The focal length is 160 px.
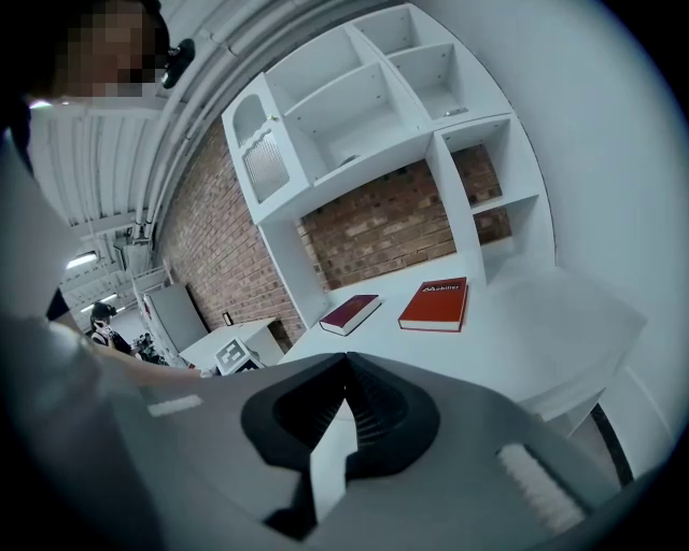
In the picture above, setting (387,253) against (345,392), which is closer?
(345,392)

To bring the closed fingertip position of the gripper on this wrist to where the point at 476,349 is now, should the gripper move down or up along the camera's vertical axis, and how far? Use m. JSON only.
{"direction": "down", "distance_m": 0.108}

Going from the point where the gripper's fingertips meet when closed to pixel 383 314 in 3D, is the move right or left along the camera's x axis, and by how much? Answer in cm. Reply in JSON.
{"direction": "right", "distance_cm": 14.0}

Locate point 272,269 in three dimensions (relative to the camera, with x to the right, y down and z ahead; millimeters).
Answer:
(-510, -20, 1059)

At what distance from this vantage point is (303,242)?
909mm

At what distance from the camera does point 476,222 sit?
596 millimetres

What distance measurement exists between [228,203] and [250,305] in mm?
842

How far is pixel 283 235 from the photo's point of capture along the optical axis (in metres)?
0.717

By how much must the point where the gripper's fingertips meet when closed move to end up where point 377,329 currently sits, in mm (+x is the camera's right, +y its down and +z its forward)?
(104, 131, 393)

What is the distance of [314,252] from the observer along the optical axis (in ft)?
2.971

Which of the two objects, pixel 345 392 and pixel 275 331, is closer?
pixel 345 392

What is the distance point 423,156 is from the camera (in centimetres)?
51.5

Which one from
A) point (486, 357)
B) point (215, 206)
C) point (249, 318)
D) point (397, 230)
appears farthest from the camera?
point (249, 318)

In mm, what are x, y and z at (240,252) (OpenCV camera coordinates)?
(-820, -155, 1116)

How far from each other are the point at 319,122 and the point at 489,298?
35.09 inches

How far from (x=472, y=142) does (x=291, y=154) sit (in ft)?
2.090

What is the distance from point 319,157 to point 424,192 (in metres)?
0.489

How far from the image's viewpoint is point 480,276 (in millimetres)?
424

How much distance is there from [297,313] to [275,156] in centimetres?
95.2

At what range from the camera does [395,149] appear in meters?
0.404

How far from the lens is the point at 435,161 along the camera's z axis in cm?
44.5

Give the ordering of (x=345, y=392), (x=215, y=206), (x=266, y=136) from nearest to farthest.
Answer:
(x=345, y=392)
(x=266, y=136)
(x=215, y=206)

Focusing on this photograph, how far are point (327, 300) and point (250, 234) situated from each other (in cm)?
73.2

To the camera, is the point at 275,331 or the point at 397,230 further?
the point at 275,331

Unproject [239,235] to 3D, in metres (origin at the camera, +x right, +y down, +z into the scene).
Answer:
(-0.802, -0.279, 1.067)

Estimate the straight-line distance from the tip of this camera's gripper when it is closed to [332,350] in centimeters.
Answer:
43.0

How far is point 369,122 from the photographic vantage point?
548 mm
